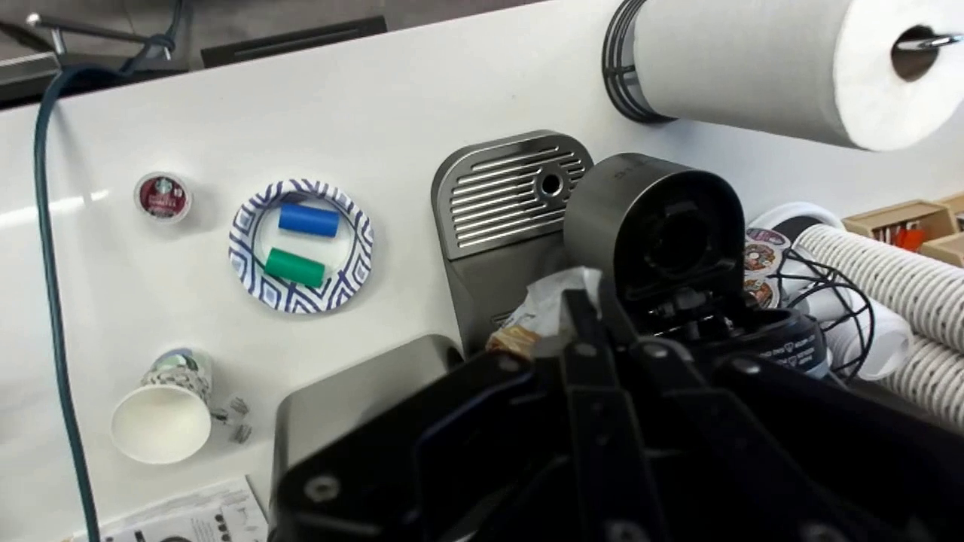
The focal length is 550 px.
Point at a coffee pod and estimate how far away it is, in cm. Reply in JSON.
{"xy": [164, 198], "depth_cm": 53.7}
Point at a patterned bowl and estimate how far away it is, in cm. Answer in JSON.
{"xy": [299, 244], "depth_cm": 62.7}
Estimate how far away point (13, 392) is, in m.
0.596
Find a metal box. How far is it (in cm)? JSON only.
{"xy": [361, 400], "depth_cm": 62.8}
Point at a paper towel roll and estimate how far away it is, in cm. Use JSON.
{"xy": [745, 68], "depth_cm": 47.1}
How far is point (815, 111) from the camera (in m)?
0.424
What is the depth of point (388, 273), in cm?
67.7
